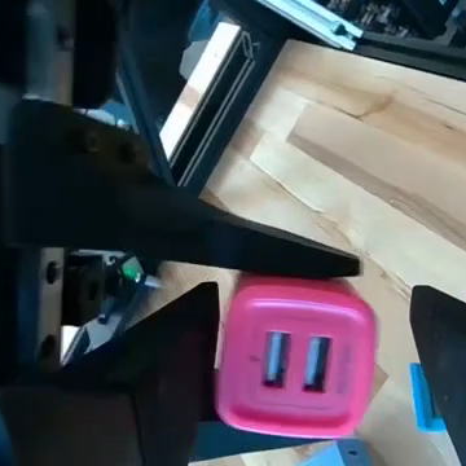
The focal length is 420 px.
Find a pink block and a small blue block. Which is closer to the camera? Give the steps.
Pink block: at (299, 308), depth ≈ 8.6 cm
Small blue block: at (429, 420), depth ≈ 21.7 cm
Depths: 8.6 < 21.7
Closer: pink block
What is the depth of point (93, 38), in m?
0.12
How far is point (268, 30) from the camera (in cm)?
41.9
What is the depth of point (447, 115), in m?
0.28
